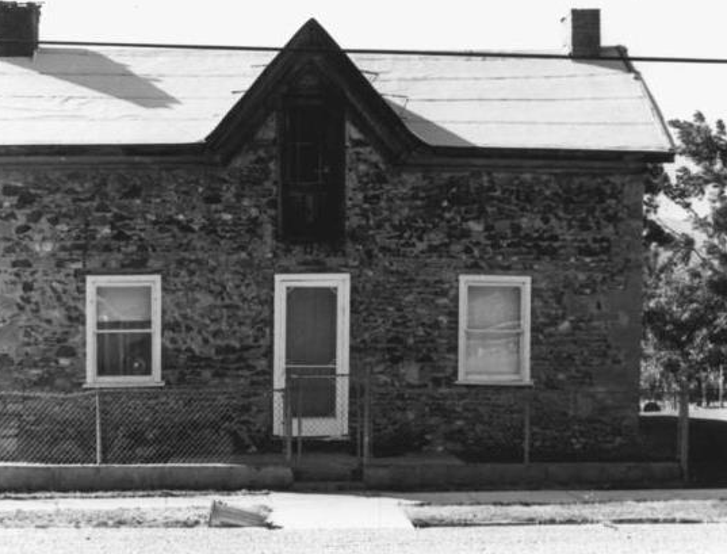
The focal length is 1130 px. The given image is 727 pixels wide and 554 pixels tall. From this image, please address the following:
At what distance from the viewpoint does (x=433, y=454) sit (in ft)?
52.5

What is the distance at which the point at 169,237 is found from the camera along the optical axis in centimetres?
1599

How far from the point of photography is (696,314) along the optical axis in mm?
44218

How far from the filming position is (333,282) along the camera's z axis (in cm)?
1623

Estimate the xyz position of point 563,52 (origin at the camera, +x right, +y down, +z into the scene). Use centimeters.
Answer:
(350, -393, 1998)

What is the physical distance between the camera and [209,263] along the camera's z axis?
16028mm

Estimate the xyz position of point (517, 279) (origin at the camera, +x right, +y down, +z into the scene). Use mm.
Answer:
(2238, 39, 16555)

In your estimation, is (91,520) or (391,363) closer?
(91,520)

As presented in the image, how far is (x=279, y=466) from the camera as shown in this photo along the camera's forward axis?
1432cm

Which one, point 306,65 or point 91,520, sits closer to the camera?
point 91,520

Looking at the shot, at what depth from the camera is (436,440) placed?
16429 millimetres

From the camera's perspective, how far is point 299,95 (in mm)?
16141

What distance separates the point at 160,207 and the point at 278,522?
18.3 feet

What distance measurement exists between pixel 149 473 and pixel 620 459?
21.2 feet

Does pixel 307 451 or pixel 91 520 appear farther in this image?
pixel 307 451

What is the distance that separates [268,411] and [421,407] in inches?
86.7

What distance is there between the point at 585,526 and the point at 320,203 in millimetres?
6303

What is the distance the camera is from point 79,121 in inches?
644

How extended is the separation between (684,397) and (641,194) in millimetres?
3401

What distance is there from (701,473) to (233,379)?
659cm

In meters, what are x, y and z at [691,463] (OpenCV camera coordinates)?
(4.66, 2.66, 16.35)
